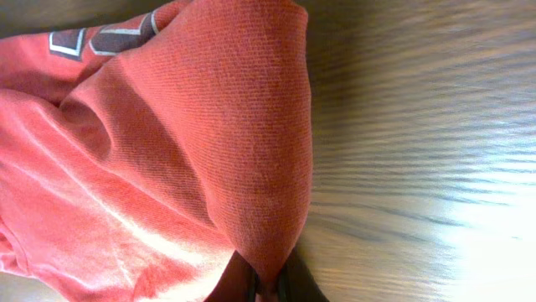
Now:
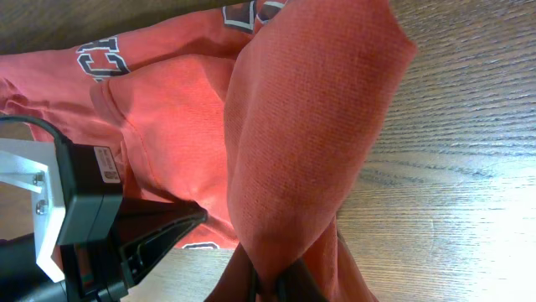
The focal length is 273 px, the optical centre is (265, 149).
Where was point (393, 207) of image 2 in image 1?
[376, 273]
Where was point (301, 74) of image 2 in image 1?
moved
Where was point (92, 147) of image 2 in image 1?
moved
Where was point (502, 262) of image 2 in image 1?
out of view
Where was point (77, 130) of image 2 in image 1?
out of view
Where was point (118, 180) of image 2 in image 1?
moved
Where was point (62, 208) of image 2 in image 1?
out of view
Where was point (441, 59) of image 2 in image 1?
[455, 43]
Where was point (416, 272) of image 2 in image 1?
out of view
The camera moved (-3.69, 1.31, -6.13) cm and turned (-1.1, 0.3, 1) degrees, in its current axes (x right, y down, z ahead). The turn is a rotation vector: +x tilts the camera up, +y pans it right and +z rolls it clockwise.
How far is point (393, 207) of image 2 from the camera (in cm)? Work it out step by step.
Same point in image 1: (376, 273)
Lens distortion: small
Without the rotation = (376, 273) rotated by (1.1, -0.3, -1) degrees = (375, 265)
Disparity in y = 265 - 207 = 58 px
Pixels from centre = 265 - 149 = 116 px
Depth = (focal length * move down - pixels from centre * move ahead) / disparity = (273 * 1.31 - 116 * (-6.13)) / 58 = (357.63 - (-711.08)) / 58 = 1068.71 / 58 = 18.4 cm
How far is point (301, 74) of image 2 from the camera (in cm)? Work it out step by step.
Same point in image 1: it moved, so can't triangulate
Depth by eye: about 6.8 cm
